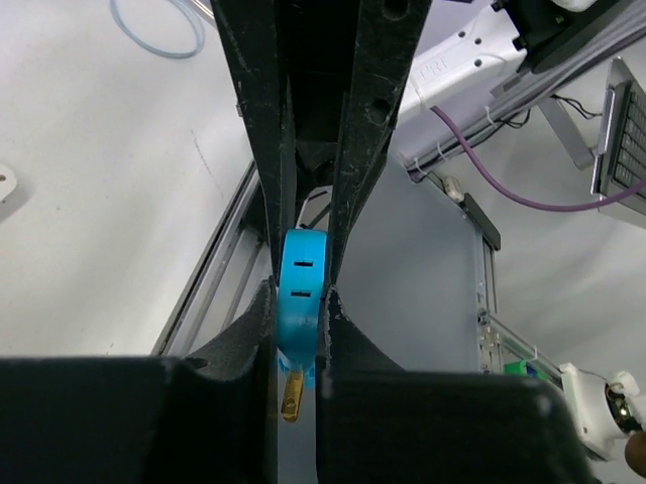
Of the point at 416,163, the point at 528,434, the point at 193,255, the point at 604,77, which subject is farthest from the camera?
the point at 416,163

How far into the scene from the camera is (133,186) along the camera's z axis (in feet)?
1.379

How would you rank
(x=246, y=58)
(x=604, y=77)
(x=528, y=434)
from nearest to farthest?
(x=528, y=434), (x=246, y=58), (x=604, y=77)

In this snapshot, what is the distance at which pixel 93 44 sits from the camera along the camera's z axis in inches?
18.06

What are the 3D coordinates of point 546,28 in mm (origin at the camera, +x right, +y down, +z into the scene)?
(218, -210, 379)

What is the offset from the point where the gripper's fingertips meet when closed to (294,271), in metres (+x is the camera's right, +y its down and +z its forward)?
(-0.004, -0.008, -0.002)

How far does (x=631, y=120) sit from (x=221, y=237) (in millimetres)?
538

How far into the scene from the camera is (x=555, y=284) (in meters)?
1.044

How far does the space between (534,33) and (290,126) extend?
0.346 metres

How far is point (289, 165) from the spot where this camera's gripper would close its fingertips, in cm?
5.6

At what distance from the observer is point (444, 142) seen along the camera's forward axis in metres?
0.760

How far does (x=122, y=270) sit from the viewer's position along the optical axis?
0.378m

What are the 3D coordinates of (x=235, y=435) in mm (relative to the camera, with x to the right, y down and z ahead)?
(-11, 24, 50)

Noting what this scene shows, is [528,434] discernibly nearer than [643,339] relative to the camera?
Yes

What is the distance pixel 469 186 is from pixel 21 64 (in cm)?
84.6

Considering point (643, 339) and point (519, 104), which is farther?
point (643, 339)

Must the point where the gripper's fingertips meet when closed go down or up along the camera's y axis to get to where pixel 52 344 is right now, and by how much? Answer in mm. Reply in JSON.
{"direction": "down", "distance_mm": 64}

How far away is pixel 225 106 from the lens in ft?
1.827

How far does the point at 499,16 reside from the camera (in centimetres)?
39.3

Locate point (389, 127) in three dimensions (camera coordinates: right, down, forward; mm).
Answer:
(25, -43, 145)

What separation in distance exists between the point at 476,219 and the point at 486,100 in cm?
29.9

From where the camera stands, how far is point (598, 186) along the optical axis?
498 millimetres

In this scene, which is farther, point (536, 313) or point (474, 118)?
point (536, 313)

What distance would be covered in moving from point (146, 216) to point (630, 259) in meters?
1.040

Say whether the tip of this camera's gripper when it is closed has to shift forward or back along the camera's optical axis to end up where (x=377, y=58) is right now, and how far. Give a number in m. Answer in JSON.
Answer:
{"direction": "back", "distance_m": 0.023}

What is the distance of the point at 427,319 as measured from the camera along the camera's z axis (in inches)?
25.67

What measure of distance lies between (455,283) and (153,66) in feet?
2.022
